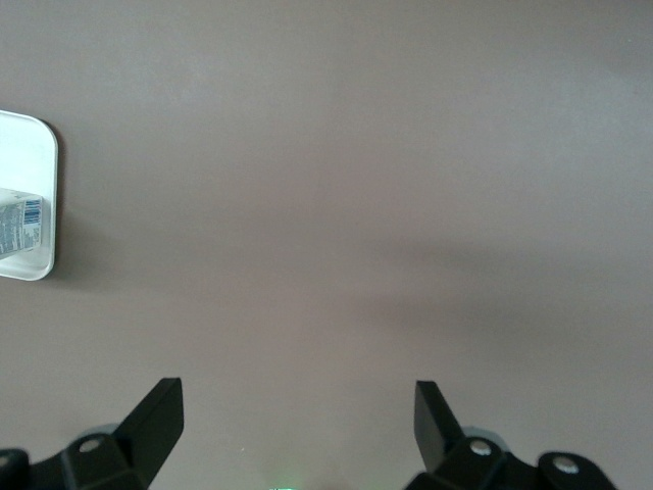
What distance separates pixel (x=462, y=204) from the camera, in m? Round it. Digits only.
0.52
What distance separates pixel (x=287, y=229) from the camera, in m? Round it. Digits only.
0.53
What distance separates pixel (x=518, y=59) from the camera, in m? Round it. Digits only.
0.48
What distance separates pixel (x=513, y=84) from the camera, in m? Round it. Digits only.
0.49
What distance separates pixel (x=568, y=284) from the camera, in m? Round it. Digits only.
0.55
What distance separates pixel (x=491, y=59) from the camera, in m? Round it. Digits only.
0.48
